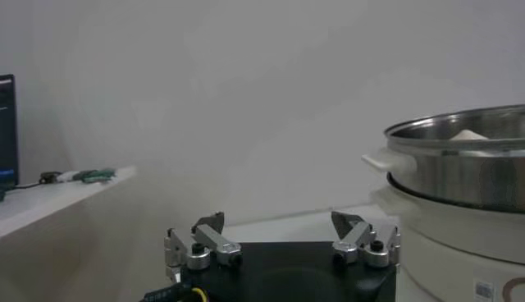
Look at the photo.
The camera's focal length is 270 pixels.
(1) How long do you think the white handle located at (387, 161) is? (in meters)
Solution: 0.074 meters, roughly.
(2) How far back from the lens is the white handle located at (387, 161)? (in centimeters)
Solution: Looks like 34.4 centimeters.
